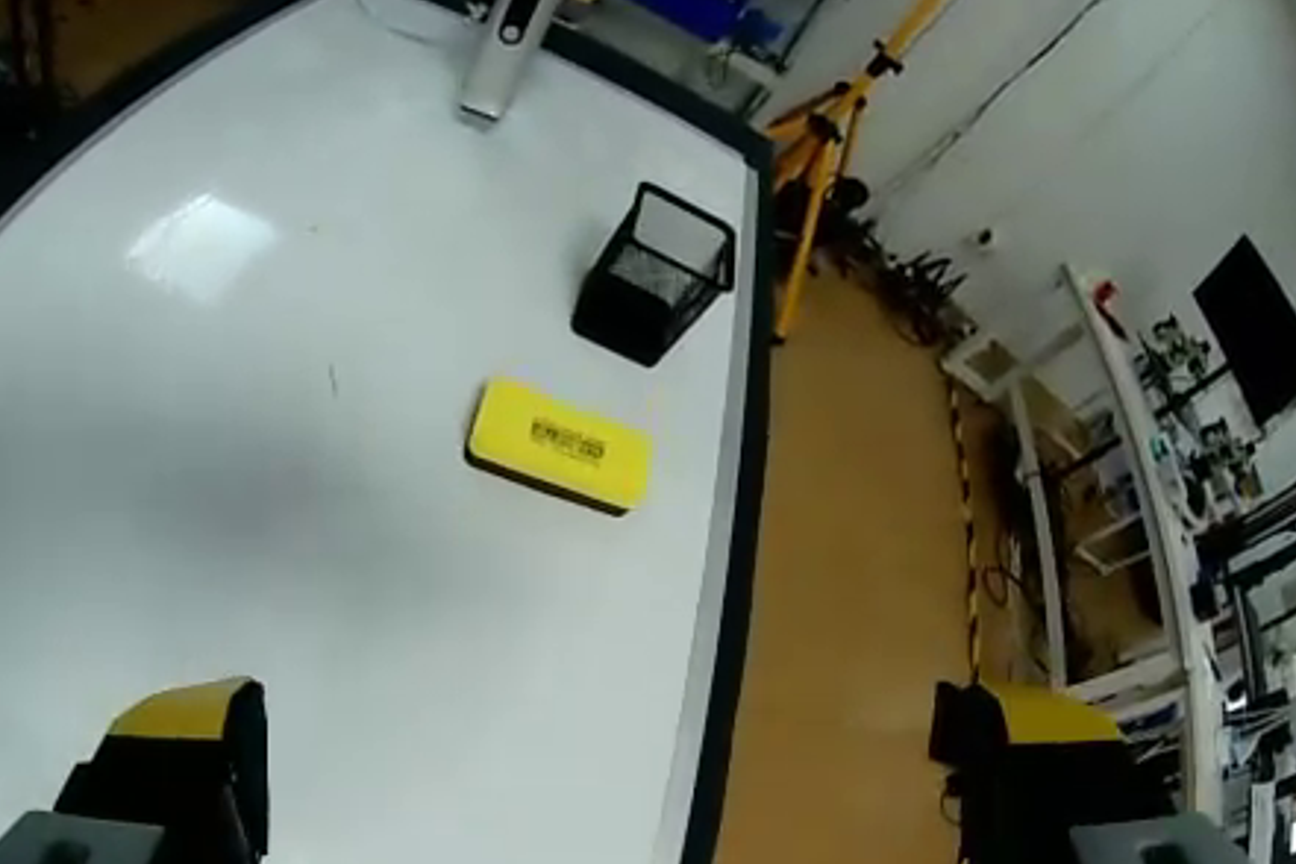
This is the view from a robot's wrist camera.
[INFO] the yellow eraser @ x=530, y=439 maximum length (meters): 0.108
